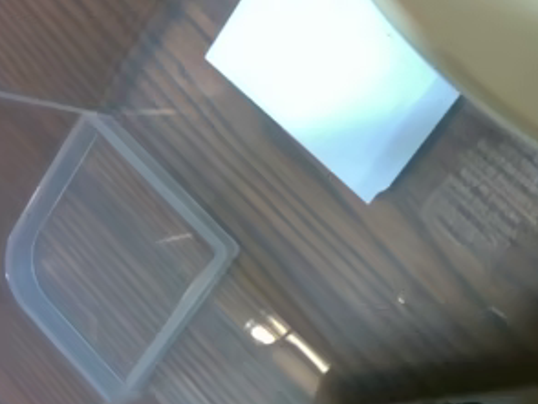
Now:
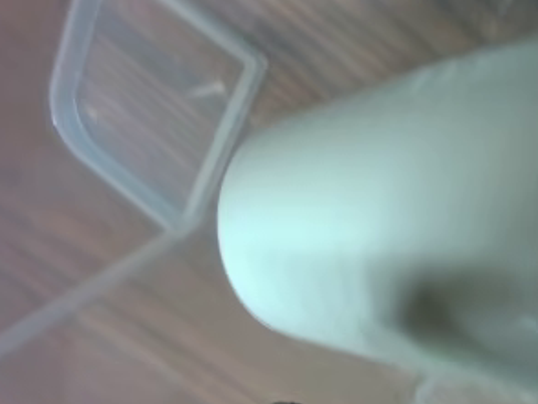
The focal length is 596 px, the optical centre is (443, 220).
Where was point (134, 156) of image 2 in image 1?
[83, 317]
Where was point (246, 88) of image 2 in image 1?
[212, 273]
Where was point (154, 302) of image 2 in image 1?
out of view
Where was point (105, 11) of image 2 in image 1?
[83, 174]
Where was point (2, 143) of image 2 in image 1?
out of view
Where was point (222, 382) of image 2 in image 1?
out of view
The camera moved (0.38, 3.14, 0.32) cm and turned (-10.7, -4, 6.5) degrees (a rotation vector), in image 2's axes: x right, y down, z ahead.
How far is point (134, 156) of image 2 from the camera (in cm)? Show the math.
In image 1: (83, 317)
Lens distortion: small
Without the rotation = (83, 317) rotated by (10.7, 4, -6.5) degrees = (150, 239)
Parallax in y = 239 − 156 = 83 px
Pixels from centre = 239 − 220 = 19 px
Depth = (focal length × move down − pixels from centre × move ahead) ÷ parallax = (596 × 3.14 − 19 × 0.32) ÷ 83 = (1871.44 − 6.08) ÷ 83 = 1865.36 ÷ 83 = 22.5 cm
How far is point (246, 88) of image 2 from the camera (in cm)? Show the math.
In image 1: (212, 273)
Lens distortion: small
Without the rotation = (212, 273) rotated by (10.7, 4, -6.5) degrees = (260, 185)
Parallax in y = 185 − 88 = 97 px
Pixels from centre = 185 − 220 = -35 px
Depth = (focal length × move down − pixels from centre × move ahead) ÷ parallax = (596 × 3.14 − (-35) × 0.32) ÷ 97 = (1871.44 − (-11.2)) ÷ 97 = 1882.64 ÷ 97 = 19.4 cm
